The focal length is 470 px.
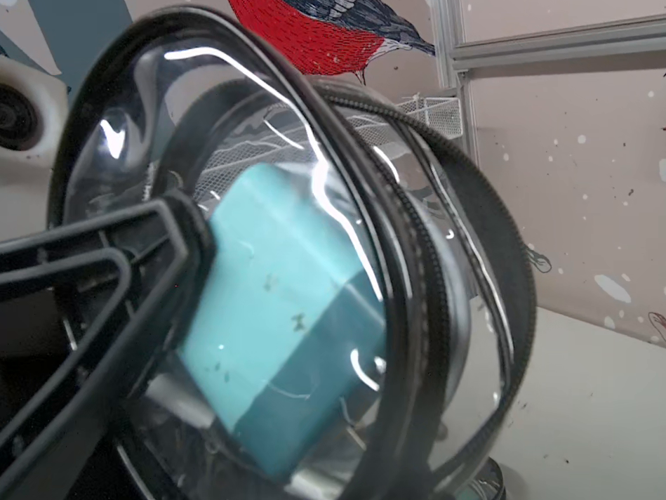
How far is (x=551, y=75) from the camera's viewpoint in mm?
667

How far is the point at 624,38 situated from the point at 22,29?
0.652m

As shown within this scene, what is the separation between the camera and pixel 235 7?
2.009ft

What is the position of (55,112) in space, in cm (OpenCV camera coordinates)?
(-8.7, -4.2, 17.6)

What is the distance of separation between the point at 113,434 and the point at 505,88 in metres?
0.767

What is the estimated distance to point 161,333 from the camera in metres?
0.097

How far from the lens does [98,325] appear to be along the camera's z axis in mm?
97

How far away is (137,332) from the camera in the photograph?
0.310 feet

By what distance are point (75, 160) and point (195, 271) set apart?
0.060 m

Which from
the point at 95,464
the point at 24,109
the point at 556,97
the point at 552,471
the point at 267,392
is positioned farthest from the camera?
the point at 556,97

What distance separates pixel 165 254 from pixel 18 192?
0.100m

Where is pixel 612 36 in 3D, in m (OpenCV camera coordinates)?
(0.351, -0.252, 0.535)

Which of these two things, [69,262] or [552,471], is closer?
[69,262]

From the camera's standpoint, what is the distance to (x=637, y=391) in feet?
1.834

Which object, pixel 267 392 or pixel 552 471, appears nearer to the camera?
pixel 267 392

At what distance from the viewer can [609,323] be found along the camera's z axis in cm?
71.8

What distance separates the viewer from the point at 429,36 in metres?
0.775

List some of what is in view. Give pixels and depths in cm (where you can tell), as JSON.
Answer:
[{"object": "clear case", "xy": [227, 126]}, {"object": "matte teal charger", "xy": [285, 315], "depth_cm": 8.7}]
